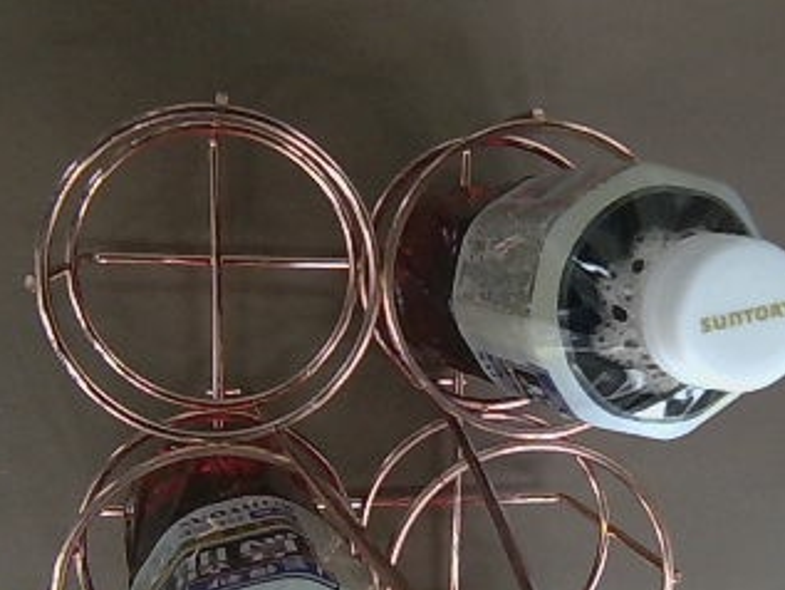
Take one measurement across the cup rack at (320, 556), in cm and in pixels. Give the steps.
True size ≈ 23.6 cm
Edge pixels: (53, 566), (669, 544)
Size in pixels = sqrt((669 - 53)^2 + (566 - 544)^2) = 616 px
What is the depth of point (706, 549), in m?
0.47
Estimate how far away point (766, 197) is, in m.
0.46
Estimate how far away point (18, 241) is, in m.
0.40
